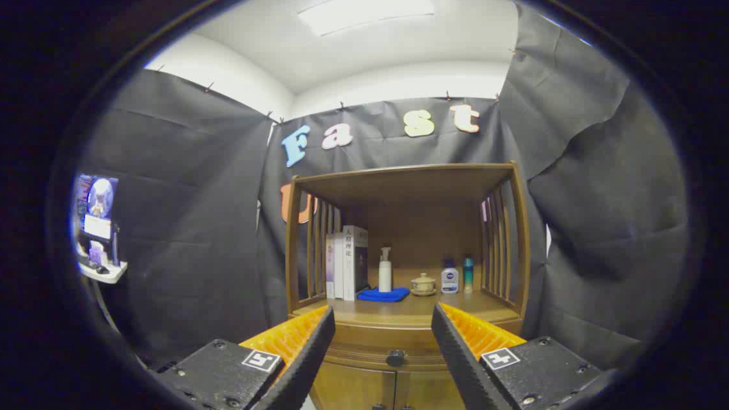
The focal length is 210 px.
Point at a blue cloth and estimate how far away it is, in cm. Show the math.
Location: (368, 295)
Endpoints: (358, 295), (408, 294)
Size in the image = sqrt((408 - 358)^2 + (295 - 294)^2) = 50 px
Physical size ≈ 15.5 cm
Distance = focal length * physical size / size in the image = 210 * 15.5 / 50 = 65.1 cm
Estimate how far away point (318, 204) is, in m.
0.63
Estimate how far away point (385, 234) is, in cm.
76.5
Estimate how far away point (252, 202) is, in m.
1.09
